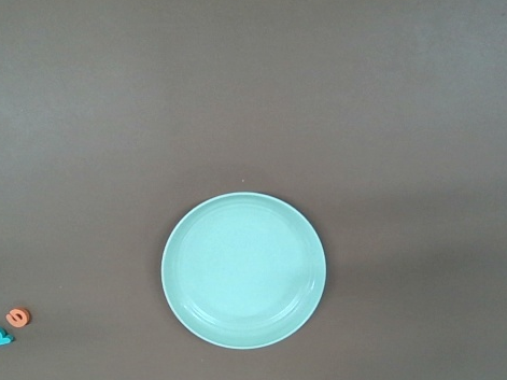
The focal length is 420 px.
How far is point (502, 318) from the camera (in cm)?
53.9
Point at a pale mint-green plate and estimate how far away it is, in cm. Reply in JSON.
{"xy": [242, 256], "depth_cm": 51.9}
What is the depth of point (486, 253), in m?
0.516
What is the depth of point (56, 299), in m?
0.540
